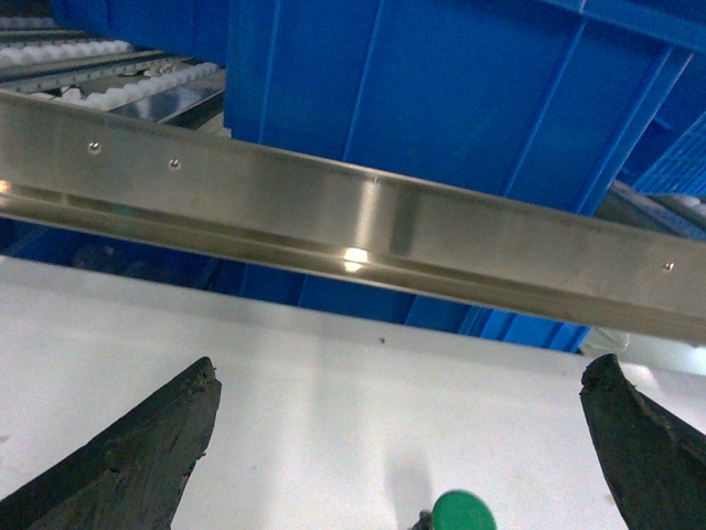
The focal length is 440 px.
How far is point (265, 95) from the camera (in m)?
0.312
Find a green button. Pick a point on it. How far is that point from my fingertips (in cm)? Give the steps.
Where the fingertips would meet: at (400, 374), depth: about 10.1 cm
Green button: at (459, 510), depth: about 24.7 cm
Ahead = object depth - fingertip depth = 24.7 - 10.1 = 14.6 cm
Right of the fingertips: about 4.6 cm
Down from the fingertips: about 11.0 cm
Distance = sqrt(ahead^2 + right^2 + down^2) = sqrt(14.6^2 + 4.6^2 + 11.0^2) = 18.8 cm
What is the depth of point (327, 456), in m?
0.333
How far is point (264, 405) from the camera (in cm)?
35.4
